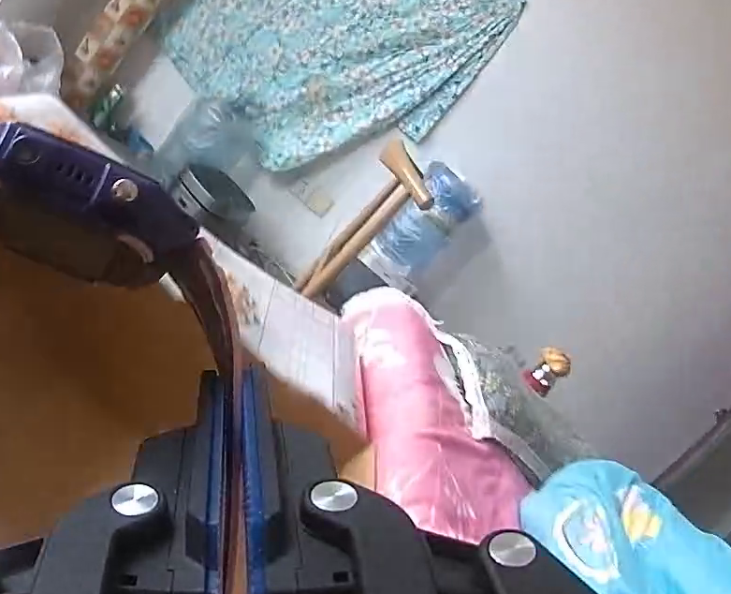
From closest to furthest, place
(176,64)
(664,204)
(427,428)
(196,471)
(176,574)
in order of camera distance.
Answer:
(176,574)
(196,471)
(427,428)
(176,64)
(664,204)

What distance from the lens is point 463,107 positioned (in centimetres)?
210.3

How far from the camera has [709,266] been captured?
236.4cm

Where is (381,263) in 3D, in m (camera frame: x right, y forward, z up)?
(0.059, 2.098, 0.119)

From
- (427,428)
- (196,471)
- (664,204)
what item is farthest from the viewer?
(664,204)

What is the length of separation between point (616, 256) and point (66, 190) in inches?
98.93

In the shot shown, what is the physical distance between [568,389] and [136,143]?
7.094ft

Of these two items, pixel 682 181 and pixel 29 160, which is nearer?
pixel 29 160

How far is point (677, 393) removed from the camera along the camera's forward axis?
2592 mm

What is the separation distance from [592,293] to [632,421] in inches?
29.91

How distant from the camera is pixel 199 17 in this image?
194.4 cm

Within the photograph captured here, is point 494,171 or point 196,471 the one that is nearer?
point 196,471

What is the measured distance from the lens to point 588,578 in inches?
22.79

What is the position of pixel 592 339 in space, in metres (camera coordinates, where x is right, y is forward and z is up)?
(1.040, 2.467, -0.203)

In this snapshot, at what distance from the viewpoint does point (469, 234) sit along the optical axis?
2279 mm

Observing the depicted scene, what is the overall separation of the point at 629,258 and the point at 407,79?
1.221m

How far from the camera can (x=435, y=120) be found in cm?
213.3

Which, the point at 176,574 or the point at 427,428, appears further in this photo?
the point at 427,428

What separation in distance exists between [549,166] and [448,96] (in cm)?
49.1

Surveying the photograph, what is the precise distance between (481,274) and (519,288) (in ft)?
0.603

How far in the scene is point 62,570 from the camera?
0.194 feet

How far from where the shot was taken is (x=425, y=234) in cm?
205.5

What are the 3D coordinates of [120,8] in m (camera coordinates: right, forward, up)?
(-0.840, 1.736, 1.036)
